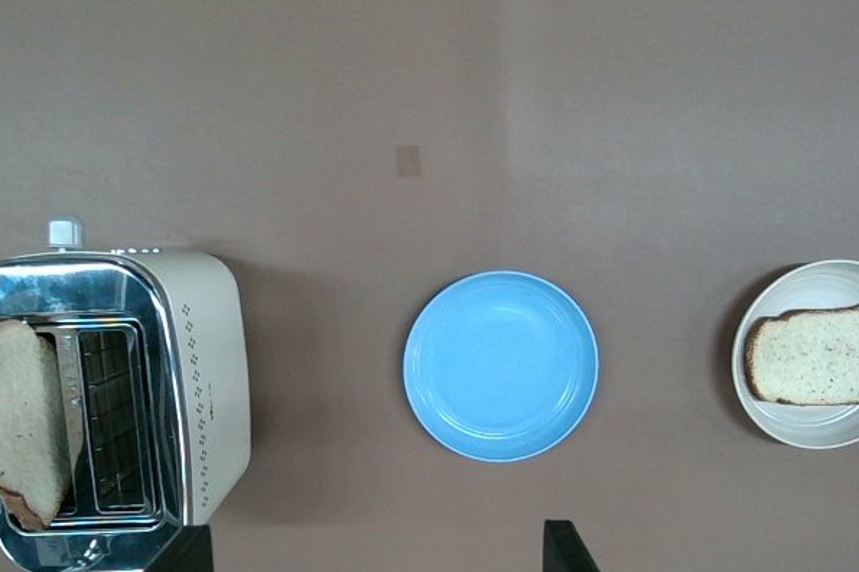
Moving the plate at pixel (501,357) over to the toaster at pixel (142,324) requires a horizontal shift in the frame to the left.
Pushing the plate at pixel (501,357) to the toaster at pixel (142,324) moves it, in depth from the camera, closer
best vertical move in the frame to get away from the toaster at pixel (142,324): down
